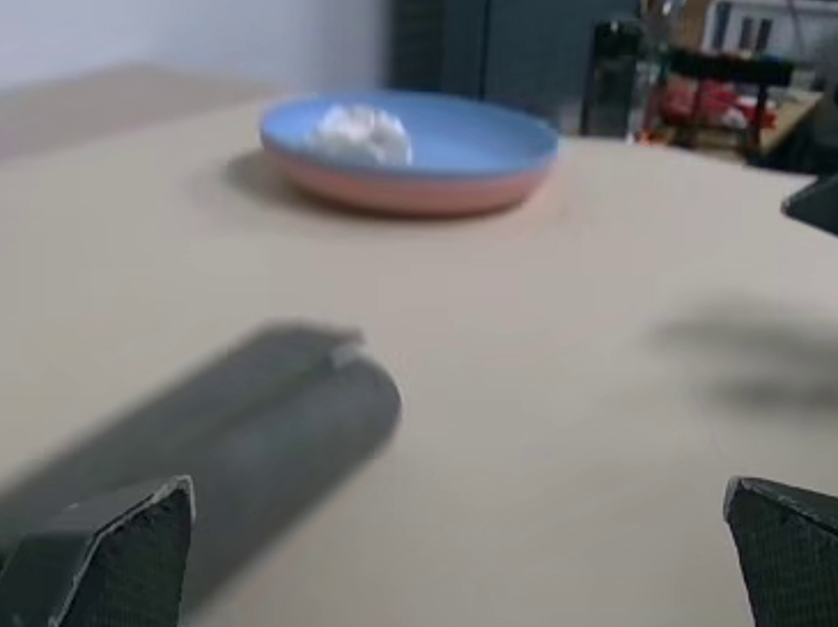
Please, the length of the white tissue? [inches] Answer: 2.2
